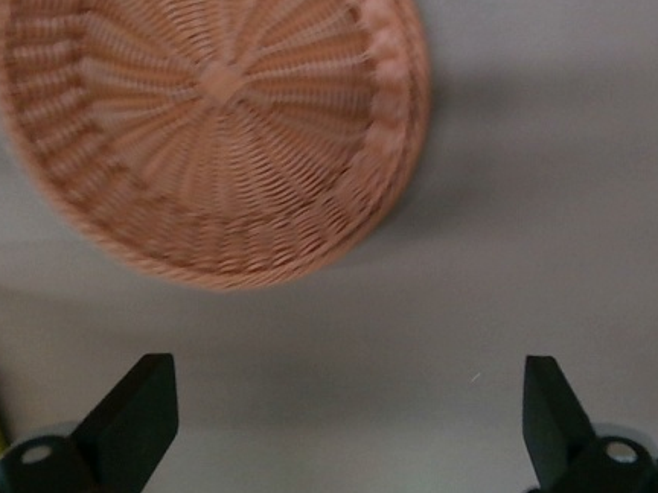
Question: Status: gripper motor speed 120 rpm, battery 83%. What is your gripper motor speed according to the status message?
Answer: My gripper motor speed is 120 rpm.

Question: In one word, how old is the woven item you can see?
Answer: Unknown

Question: How far ahead of the fingertips is the basket at (212, 63), measured along the gripper's pointing direction? Round it.
Answer: Around 28 cm forward.

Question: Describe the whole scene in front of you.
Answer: A round, orange-brown woven basket sits at the upper left on a plain greyish surface, partly cut off by the top of the view. My two dark gripper fingers reach in from the lower left and lower right, with nothing between them. Soft shadows fall across the surface.

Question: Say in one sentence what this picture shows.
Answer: It shows a round wicker basket on a pale grey surface, with the two dark fingers of my gripper open below it.

